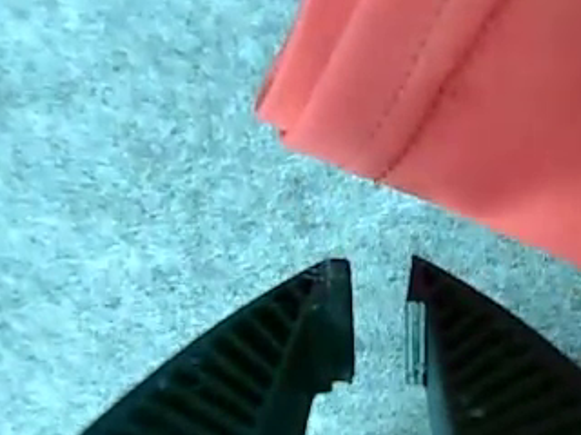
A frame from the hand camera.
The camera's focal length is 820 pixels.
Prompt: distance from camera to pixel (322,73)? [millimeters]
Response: 135

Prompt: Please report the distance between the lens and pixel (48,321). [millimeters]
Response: 175

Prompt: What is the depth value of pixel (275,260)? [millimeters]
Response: 161

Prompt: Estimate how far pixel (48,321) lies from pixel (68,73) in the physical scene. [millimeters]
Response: 57

